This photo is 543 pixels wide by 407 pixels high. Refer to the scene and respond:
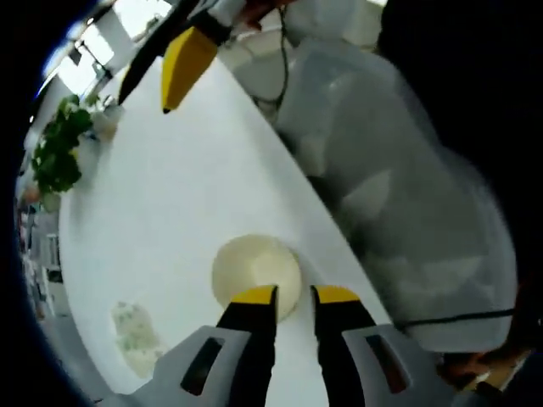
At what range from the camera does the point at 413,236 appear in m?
0.17

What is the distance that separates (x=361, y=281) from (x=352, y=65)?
0.857ft

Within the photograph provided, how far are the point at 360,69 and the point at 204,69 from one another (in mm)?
155

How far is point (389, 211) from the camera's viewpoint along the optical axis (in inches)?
7.76

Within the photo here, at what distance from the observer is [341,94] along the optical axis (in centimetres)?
17.1

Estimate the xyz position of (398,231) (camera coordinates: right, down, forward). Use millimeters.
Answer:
(133, 28, 192)

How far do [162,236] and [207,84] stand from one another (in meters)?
0.35

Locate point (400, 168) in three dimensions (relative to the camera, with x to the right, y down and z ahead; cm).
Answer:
(12.0, -4.4, 16.7)

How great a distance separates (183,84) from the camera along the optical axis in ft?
0.21

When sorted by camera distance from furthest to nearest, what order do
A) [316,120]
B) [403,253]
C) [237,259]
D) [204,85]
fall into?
[204,85]
[316,120]
[403,253]
[237,259]

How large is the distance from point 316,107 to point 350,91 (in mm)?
55

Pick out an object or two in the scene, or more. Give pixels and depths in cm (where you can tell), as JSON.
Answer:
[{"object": "potted plant", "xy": [58, 153]}, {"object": "white table", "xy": [170, 213], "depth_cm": 25.0}, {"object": "paper cup", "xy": [254, 272]}]

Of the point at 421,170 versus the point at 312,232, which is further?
the point at 312,232

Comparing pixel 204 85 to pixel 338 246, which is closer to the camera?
pixel 338 246

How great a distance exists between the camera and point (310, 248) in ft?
0.74

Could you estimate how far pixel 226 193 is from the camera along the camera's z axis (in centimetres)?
24.9

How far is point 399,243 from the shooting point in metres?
0.19

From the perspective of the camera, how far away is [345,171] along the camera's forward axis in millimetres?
232
